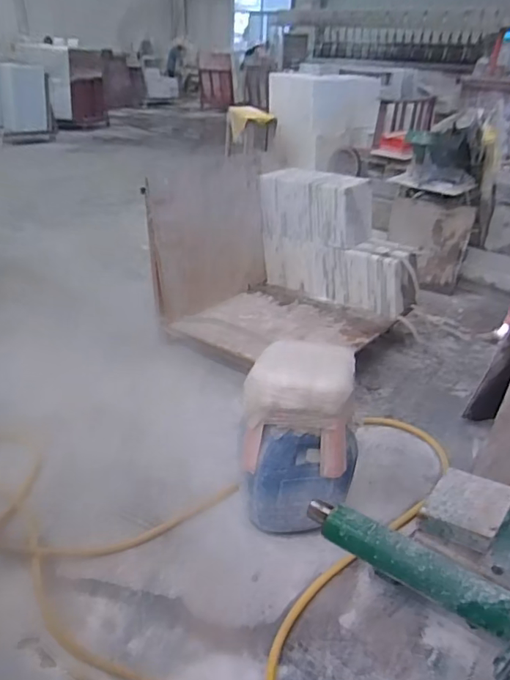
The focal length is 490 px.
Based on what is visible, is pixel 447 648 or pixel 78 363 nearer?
pixel 447 648

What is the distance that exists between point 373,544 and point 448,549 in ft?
1.952

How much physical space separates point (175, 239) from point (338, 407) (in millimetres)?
1477

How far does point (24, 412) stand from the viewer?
229.1 centimetres

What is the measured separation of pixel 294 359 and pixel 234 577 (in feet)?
2.457

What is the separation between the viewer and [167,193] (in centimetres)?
251.8

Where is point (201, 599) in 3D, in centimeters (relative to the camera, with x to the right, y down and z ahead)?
(-17.8, 84.6, 145.0)

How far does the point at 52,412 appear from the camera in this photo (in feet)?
7.527

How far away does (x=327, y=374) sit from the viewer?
4.933 ft

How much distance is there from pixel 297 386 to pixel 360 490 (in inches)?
28.19

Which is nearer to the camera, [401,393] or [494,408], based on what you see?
[494,408]

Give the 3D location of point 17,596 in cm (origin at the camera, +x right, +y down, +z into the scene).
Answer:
(-75.2, 80.2, 138.6)

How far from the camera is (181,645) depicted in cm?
130.0

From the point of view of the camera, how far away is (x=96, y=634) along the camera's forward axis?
4.283ft

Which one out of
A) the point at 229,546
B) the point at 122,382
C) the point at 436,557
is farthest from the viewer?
the point at 122,382

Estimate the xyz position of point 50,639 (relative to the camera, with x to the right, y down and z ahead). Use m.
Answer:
(-0.605, 0.871, 1.261)

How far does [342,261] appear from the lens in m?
2.888

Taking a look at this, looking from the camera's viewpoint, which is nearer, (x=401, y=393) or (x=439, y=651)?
(x=439, y=651)

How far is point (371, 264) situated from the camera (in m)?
2.804

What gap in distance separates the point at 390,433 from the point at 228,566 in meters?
1.048

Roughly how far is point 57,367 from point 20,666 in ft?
6.057

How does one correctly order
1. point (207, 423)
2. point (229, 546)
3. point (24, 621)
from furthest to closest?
point (207, 423)
point (229, 546)
point (24, 621)

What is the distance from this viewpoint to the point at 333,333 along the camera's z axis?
2.612m
